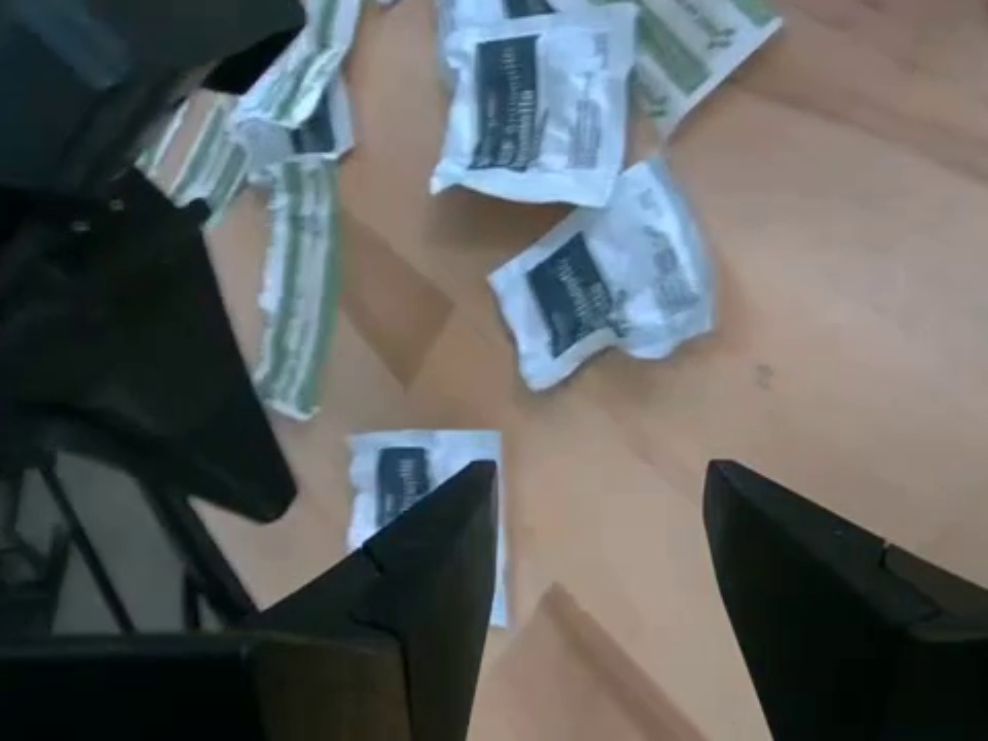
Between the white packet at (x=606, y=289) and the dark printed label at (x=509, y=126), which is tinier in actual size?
the dark printed label

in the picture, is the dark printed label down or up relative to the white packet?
up

